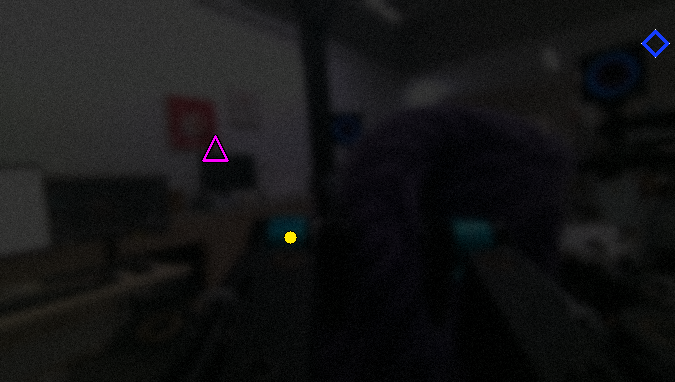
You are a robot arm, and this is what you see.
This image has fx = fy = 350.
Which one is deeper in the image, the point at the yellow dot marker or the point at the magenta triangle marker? point at the magenta triangle marker
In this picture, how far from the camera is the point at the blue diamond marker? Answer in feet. 14.8
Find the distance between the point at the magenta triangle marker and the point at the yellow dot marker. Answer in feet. 12.2
